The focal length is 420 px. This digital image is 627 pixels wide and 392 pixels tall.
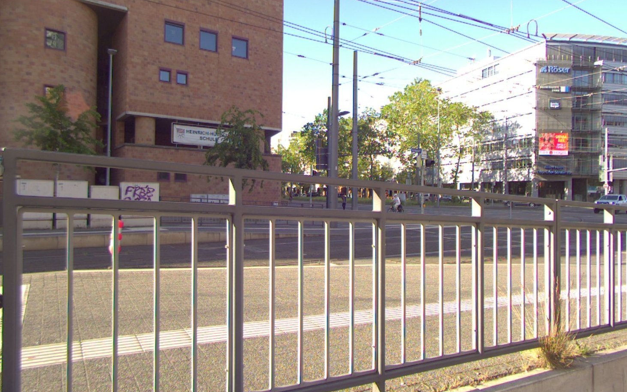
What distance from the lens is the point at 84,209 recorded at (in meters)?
12.5

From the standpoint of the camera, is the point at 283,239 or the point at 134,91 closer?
the point at 283,239

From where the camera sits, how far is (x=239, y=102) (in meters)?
32.3

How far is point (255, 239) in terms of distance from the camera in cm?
1175

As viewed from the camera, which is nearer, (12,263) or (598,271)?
(598,271)

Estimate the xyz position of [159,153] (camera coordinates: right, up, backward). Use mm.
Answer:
(-10674, 2824, -28663)

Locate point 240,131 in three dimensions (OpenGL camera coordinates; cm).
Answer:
(-456, 388, -2598)

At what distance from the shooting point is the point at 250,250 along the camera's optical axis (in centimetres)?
961

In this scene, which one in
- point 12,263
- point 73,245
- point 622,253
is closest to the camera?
point 622,253

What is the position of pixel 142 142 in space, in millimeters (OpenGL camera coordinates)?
(-11580, 3472, -27967)

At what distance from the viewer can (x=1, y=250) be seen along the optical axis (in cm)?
879

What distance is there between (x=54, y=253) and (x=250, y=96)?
2533cm

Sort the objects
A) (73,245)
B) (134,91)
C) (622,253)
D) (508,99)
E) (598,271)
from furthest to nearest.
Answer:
(508,99) > (134,91) > (73,245) > (598,271) > (622,253)

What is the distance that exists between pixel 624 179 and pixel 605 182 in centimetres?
339

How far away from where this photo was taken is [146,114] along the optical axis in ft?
92.9

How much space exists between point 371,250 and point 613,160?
74.2m

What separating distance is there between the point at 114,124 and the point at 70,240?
74.7 feet

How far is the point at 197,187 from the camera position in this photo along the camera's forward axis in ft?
99.5

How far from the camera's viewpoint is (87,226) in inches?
463

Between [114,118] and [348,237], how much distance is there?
24.3 metres

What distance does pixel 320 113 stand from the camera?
236 feet

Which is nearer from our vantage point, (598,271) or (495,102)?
(598,271)

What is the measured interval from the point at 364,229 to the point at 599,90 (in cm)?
6987
